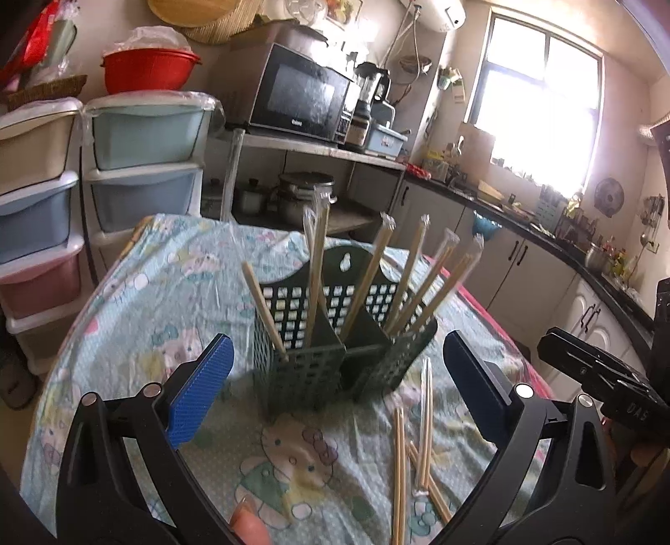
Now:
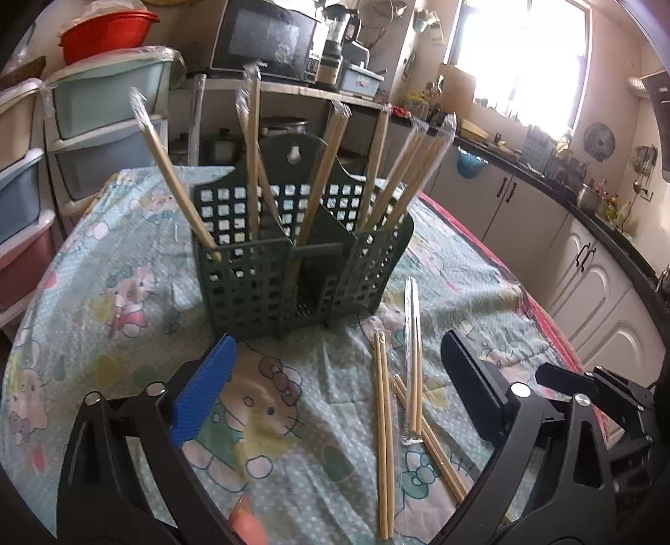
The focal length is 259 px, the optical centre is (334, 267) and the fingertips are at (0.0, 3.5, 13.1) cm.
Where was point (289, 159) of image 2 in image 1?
[341, 266]
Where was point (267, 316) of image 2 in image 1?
[312, 395]
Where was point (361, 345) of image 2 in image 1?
[384, 417]
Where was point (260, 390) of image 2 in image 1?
[303, 453]
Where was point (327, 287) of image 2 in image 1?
[363, 374]
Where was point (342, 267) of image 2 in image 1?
[378, 361]
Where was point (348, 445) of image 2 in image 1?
[371, 495]
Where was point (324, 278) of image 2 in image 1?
[362, 368]
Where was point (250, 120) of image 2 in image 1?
[318, 242]
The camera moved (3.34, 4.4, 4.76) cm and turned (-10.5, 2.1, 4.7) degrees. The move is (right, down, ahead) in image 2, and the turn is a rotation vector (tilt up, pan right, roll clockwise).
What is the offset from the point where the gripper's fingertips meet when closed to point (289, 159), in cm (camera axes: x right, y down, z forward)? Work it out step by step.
Same point in image 1: (341, 266)
Lens distortion: too large to triangulate
Depth ≈ 20.4 cm
Right of the camera ≈ -3.8 cm
Down from the camera ≈ -9.1 cm
From the fingertips = (right, down, depth) − fingertips = (-3.8, -9.1, 20.4) − (0.0, 3.5, 13.1) = (-3.8, -12.6, 7.3) cm
Between the fingers? no
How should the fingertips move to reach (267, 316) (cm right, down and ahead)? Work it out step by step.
Same point in image 1: (312, 395)
Lens distortion: small
With the camera's turn undone = (312, 395) rotated by (10.5, -2.1, -4.7) degrees = (312, 342)
Disparity in x = 312 − 267 = 45 px
Pixels from centre = 312 − 334 = -22 px
Depth = (focal length × move right − pixels from centre × move ahead) / disparity = (259 × 3.34 − (-22) × 4.76) / 45 = (865.06 − (-104.72)) / 45 = 969.78 / 45 = 21.6 cm
Right of the camera ≈ -5.7 cm
Down from the camera ≈ 4.3 cm
From the fingertips = (right, down, depth) − fingertips = (-5.7, 4.3, 21.6) − (0.0, 3.5, 13.1) = (-5.7, 0.8, 8.5) cm
Between the fingers? no
